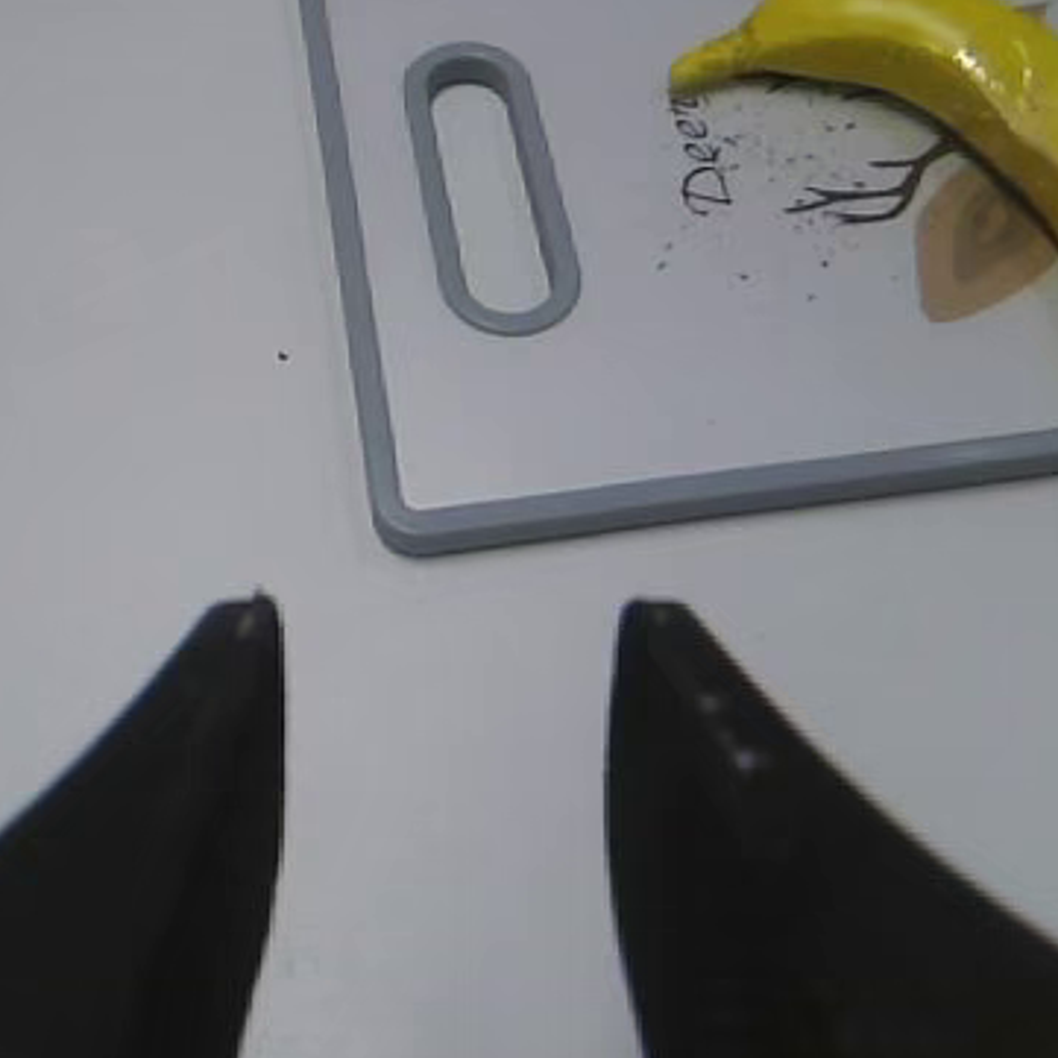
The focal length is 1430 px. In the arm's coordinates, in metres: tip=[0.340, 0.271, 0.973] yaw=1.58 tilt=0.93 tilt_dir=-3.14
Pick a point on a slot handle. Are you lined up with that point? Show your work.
Slot handle: pixel (485, 180)
Where the gripper would land if lowered vertically: (415, 1047)
Error right in the image ≈ 0.018 m
Error up in the image ≈ 0.231 m
Image right, in the arm's axes = (cos(yaw), sin(yaw)) = (cos(1.58), sin(1.58)) = (-0.009, 1.000)
Image up, in the arm's axes = (-sin(yaw), cos(yaw)) = (-1.000, -0.009)
Move = error right × image right + error up × image up = 0.018 × (-0.009, 1.000) + 0.231 × (-1.000, -0.009) = (-0.231, 0.016) m
Target = tip + move = (0.340, 0.271) + (-0.231, 0.016) = (0.109, 0.287) m
Distance to move = √((-0.231)² + 0.016²) = 0.232 m
Lined up (within 0.02 m)? 0.232 ≥ 0.02, so no
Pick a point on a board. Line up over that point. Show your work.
Board: pixel (652, 397)
Where the gripper would land if lowered vertically: (415, 1047)
Error right in the image ≈ 0.060 m
Error up in the image ≈ 0.153 m
Image right, in the arm's axes = (cos(yaw), sin(yaw)) = (cos(1.58), sin(1.58)) = (-0.009, 1.000)
Image up, in the arm's axes = (-sin(yaw), cos(yaw)) = (-1.000, -0.009)
Move = error right × image right + error up × image up = 0.060 × (-0.009, 1.000) + 0.153 × (-1.000, -0.009) = (-0.154, 0.059) m
Target = tip + move = (0.340, 0.271) + (-0.154, 0.059) = (0.186, 0.330) m
Distance to move = √((-0.154)² + 0.059²) = 0.165 m
Lined up before the move (within 0.02 m)? 0.165 ≥ 0.02, so no
